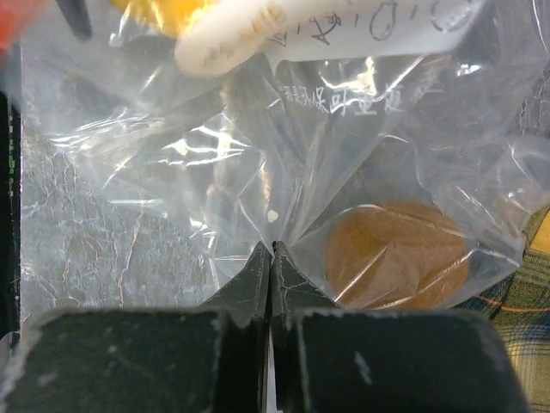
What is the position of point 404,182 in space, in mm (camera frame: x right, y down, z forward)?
(74, -14, 190)

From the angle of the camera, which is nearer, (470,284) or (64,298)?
(470,284)

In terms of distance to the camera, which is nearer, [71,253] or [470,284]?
[470,284]

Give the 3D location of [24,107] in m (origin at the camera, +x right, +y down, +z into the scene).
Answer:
(-0.141, -0.056, 0.187)

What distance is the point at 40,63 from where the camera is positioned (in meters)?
0.181

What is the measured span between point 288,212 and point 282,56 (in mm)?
85

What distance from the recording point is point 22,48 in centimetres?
18.0

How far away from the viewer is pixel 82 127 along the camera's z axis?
188mm

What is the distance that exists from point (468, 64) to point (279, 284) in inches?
6.34

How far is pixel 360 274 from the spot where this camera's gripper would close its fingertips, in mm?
60

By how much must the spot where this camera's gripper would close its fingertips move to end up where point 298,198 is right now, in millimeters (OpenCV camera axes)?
(15, -22, 44)

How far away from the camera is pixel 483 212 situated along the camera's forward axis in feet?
0.616

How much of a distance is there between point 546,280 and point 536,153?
0.069 m

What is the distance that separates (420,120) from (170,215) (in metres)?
0.151

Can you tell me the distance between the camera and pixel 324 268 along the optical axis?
7.61 inches

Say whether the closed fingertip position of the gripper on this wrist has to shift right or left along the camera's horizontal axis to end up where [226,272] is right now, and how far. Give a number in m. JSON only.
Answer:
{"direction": "left", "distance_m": 0.028}

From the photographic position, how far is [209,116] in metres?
0.187

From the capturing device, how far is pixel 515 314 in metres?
0.188

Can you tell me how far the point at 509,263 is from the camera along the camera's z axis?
0.605 feet

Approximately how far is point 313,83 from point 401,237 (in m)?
0.096

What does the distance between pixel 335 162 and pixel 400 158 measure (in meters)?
0.037

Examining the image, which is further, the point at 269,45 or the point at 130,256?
the point at 130,256

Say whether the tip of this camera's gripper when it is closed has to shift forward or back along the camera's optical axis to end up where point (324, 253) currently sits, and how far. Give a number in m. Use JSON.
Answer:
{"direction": "forward", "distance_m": 0.046}

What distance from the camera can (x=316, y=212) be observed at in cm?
19.5

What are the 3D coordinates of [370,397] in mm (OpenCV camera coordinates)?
(8, 16, 29)
